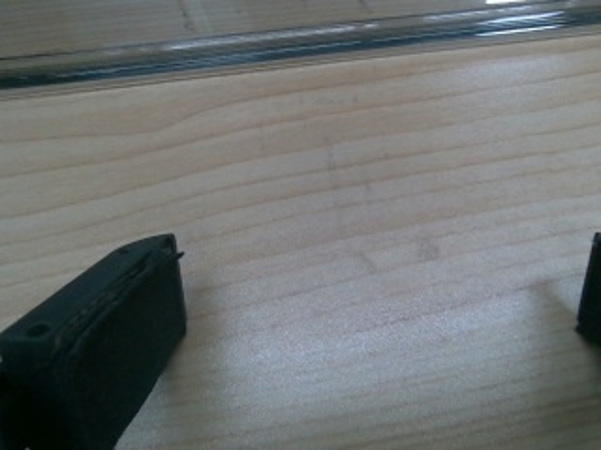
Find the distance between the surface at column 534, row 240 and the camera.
101 mm

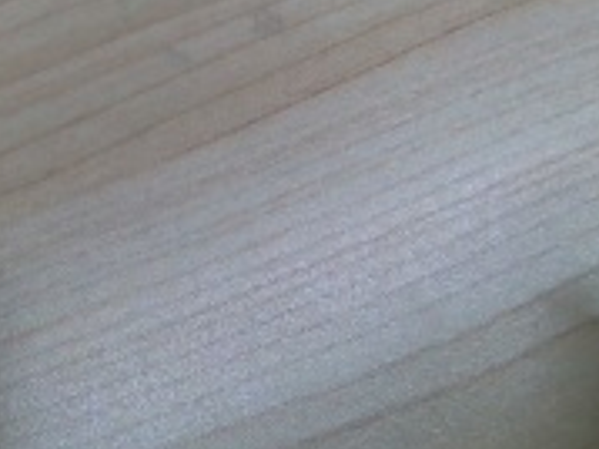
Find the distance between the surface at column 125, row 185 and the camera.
106 mm

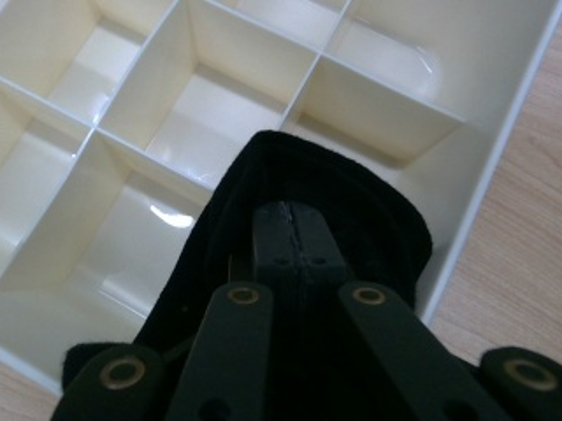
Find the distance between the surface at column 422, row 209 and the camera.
140 mm

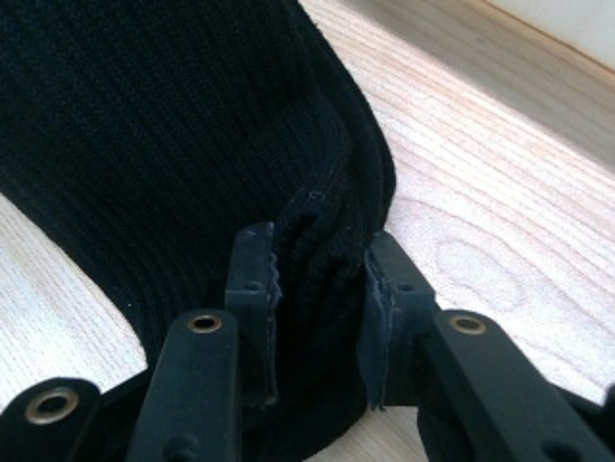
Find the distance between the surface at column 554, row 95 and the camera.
125 mm

